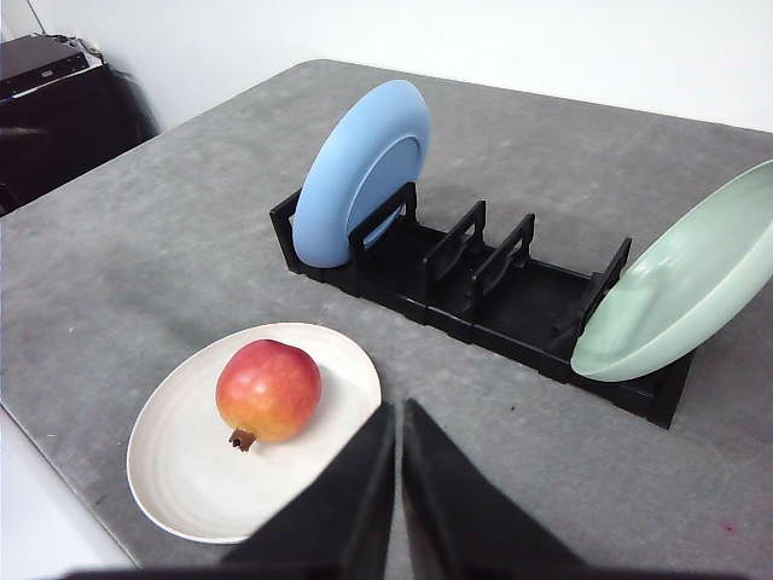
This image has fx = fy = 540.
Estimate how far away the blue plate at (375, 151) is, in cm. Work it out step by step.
True size ≈ 18.1 cm
Edges: (295, 248), (422, 99)
Apparent size = √((422 − 295)² + (248 − 99)²) = 196 px
Depth = focal length × true size / apparent size = 540 × 18.1 / 196 = 49.9 cm
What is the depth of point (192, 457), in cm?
43.7
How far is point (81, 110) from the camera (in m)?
1.57
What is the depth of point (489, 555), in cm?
6.8
